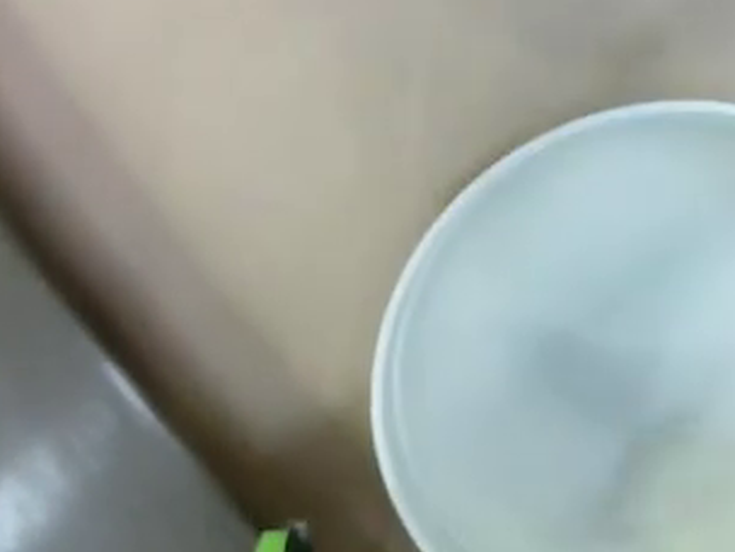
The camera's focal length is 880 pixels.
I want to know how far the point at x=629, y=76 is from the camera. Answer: Roughly 18 centimeters.
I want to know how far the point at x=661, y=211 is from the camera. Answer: Roughly 18 centimeters.
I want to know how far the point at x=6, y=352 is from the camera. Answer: Roughly 22 centimeters.
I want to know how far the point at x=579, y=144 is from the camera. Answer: Roughly 15 centimeters.
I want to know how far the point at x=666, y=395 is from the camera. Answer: Roughly 20 centimeters.
